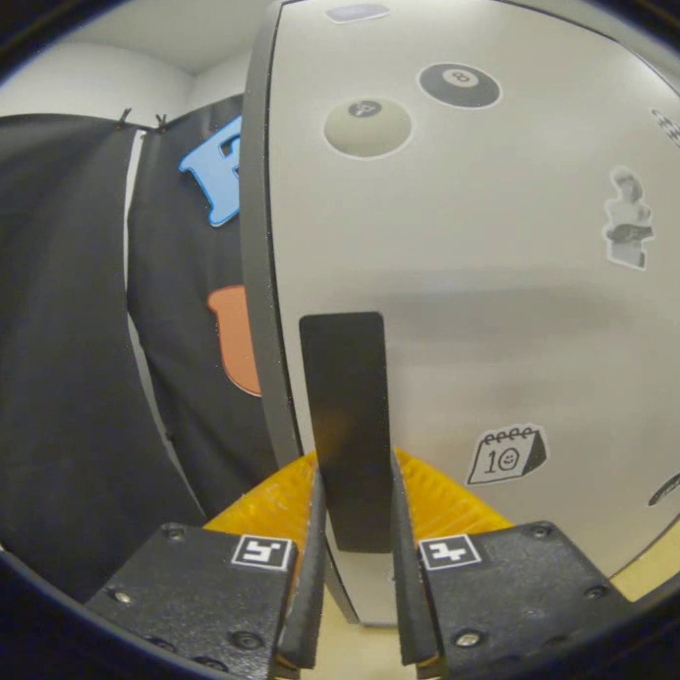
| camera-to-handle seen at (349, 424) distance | 12 cm |
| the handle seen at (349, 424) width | 3 cm |
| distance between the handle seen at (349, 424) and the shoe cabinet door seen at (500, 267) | 10 cm |
